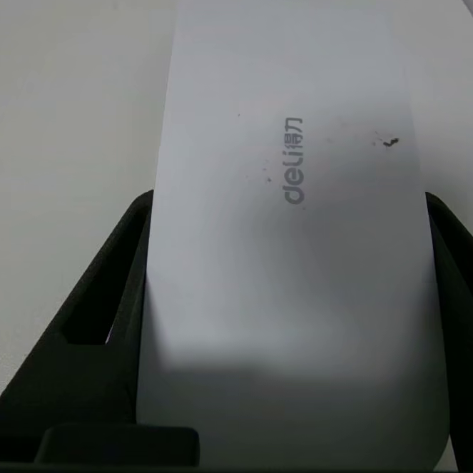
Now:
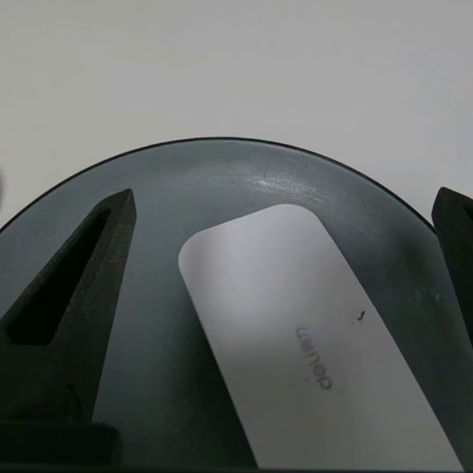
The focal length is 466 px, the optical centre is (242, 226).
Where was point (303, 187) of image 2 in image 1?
out of view
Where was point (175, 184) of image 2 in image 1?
out of view
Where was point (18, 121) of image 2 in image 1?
out of view
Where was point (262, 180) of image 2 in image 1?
out of view
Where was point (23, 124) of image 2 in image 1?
out of view
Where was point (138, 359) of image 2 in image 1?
out of view
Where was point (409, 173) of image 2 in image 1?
out of view
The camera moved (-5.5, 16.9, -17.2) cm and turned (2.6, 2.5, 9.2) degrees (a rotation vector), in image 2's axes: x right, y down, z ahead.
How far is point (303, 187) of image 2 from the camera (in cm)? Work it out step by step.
In image 1: out of view, so can't triangulate
Estimated depth: about 23.0 cm
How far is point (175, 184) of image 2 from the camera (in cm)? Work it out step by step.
In image 1: out of view, so can't triangulate
Estimated depth: about 22.6 cm
